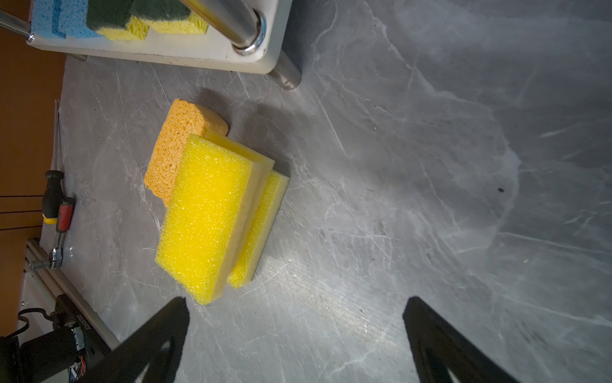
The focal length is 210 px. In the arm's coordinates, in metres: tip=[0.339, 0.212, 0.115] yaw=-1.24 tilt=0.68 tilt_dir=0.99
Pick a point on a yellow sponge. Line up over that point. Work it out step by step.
Yellow sponge: at (241, 275)
Going straight down, the gripper lands at: (348, 253)
Gap right in the image ≈ -0.101 m
Gap up in the image ≈ -0.026 m
Image right, in the arm's axes = (cos(yaw), sin(yaw)) = (cos(-1.24), sin(-1.24)) = (0.325, -0.946)
Image up, in the arm's axes = (-sin(yaw), cos(yaw)) = (0.946, 0.325)
Move = gap right · image right + gap up · image up = -0.101 · (0.325, -0.946) + (-0.026) · (0.946, 0.325) = (-0.057, 0.087) m
Goal = tip + move = (0.339, 0.212) + (-0.057, 0.087) = (0.282, 0.299) m
Length of the move = √((-0.057)² + 0.087²) = 0.104 m
Lined up before the move (within 0.02 m)? 0.104 ≥ 0.02, so no
